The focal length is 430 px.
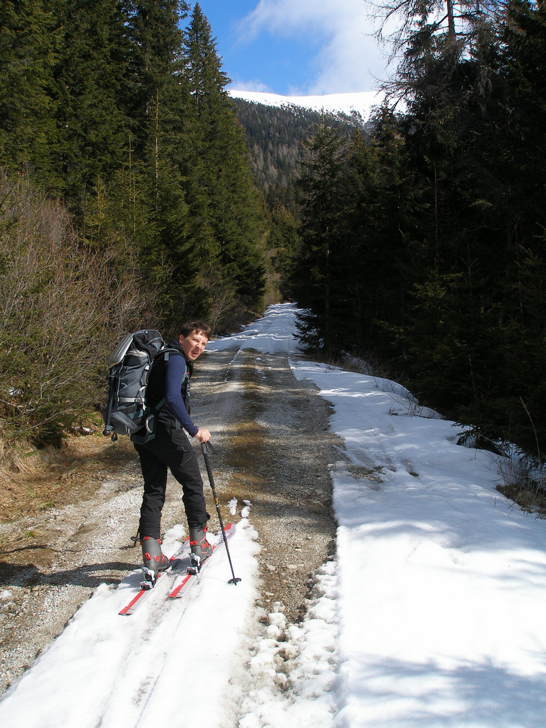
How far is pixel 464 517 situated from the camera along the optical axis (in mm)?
4332

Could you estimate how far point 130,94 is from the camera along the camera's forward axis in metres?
20.2

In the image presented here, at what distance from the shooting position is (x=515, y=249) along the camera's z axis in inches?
404

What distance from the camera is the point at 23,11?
13.5 metres

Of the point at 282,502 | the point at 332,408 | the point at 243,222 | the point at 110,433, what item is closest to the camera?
the point at 282,502

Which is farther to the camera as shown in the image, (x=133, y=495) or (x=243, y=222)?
(x=243, y=222)

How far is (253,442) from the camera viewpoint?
716cm

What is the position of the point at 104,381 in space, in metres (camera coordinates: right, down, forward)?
(-3.04, 0.31, 7.71)

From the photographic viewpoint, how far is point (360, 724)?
217 cm

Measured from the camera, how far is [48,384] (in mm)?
5742

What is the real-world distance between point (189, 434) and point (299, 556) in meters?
1.58

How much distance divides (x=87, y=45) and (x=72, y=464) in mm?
19457

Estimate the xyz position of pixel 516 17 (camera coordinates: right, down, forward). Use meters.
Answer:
(5.62, -7.98, 9.82)

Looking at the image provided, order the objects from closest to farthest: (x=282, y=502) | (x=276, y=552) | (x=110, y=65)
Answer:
(x=276, y=552) → (x=282, y=502) → (x=110, y=65)

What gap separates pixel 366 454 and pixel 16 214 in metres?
7.08

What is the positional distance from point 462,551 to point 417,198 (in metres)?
14.9

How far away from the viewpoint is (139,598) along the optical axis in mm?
3229

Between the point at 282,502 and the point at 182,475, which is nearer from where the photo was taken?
the point at 182,475

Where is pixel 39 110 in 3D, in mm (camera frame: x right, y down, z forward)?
(-7829, -8515, 14281)

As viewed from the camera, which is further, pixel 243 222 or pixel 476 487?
pixel 243 222

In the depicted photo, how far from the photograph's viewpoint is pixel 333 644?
2.82m

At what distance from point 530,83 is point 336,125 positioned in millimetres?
12152

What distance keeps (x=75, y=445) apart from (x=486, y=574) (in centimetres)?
582
